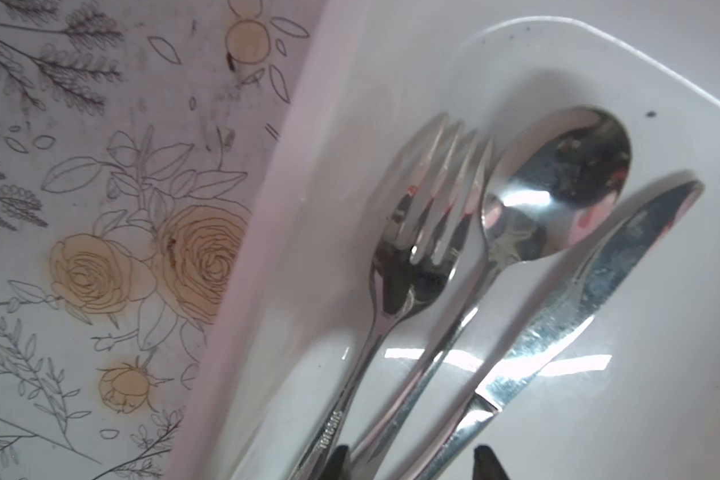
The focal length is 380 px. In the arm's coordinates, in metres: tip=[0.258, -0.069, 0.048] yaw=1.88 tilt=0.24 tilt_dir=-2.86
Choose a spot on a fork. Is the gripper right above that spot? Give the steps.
Fork: pixel (417, 243)
Going straight down, the gripper lands at: (410, 377)
Gap right in the picture ≈ 0.001 m
Gap up in the picture ≈ 0.047 m
Picture right, in the arm's axes = (cos(yaw), sin(yaw)) = (cos(1.88), sin(1.88)) = (-0.304, 0.953)
Picture up, in the arm's axes = (-sin(yaw), cos(yaw)) = (-0.953, -0.304)
Move = gap right × picture right + gap up × picture up = 0.001 × (-0.304, 0.953) + 0.047 × (-0.953, -0.304) = (-0.045, -0.013) m
Goal = tip + move = (0.258, -0.069) + (-0.045, -0.013) = (0.213, -0.082) m
Length of the move = √((-0.045)² + (-0.013)²) = 0.047 m
Lined up (within 0.02 m)? 0.047 ≥ 0.02, so no
